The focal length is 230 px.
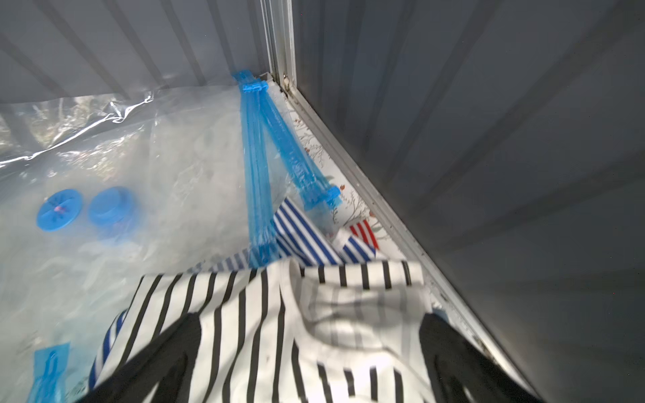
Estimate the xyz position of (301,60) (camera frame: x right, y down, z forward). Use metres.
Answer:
(-0.018, -0.220, 0.389)

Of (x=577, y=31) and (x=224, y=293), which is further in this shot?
(x=224, y=293)

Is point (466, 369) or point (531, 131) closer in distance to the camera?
point (466, 369)

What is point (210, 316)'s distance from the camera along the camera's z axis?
181 millimetres

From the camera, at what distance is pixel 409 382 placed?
0.513 ft

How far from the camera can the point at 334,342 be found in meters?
0.166

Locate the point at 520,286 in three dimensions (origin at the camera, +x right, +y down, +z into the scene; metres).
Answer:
(0.202, 0.080, 0.219)

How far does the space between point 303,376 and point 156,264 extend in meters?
0.231

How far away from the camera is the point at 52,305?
0.262 metres

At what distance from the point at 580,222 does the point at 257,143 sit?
0.320 m

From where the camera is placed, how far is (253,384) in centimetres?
16.0

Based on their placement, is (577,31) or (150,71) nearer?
(577,31)

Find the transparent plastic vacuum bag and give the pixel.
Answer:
[157,157]

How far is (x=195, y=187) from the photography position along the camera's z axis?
0.326 meters

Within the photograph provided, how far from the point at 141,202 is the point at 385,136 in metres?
0.342

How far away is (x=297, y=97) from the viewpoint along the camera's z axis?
446mm

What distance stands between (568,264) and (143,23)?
0.507m

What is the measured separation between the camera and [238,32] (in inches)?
14.52
